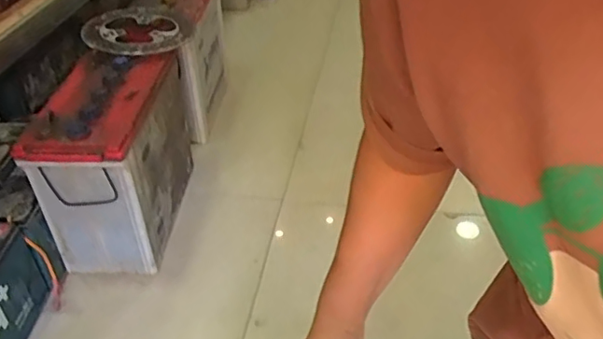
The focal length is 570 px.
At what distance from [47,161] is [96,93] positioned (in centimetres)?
14.3

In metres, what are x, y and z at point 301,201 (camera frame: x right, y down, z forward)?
(0.000, 0.066, 1.174)

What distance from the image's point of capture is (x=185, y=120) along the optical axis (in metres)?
1.197

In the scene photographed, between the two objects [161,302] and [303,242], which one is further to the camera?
[303,242]

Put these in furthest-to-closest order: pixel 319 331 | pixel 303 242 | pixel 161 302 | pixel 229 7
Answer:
pixel 229 7 > pixel 303 242 > pixel 161 302 > pixel 319 331

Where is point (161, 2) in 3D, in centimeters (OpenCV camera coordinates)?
(-30.1, -35.6, 123.3)

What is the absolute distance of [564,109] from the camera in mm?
215

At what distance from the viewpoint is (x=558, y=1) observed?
207 mm

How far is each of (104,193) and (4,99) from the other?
310mm

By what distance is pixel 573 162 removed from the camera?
0.720 feet

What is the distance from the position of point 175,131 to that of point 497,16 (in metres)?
0.957

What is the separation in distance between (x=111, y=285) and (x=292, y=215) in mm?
375

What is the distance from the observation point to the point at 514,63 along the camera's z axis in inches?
8.74

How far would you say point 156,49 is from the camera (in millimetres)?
1074

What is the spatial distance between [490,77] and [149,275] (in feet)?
2.818

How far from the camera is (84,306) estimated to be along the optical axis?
0.908m

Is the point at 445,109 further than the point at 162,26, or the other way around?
the point at 162,26

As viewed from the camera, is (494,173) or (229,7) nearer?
(494,173)

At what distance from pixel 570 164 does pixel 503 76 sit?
1.67 inches

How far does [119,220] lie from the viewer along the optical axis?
914mm

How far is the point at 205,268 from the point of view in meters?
1.009

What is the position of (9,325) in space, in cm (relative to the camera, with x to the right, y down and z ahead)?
(-44.2, 23.6, 83.6)

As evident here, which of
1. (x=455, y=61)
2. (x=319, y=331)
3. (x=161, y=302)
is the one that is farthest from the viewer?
(x=161, y=302)
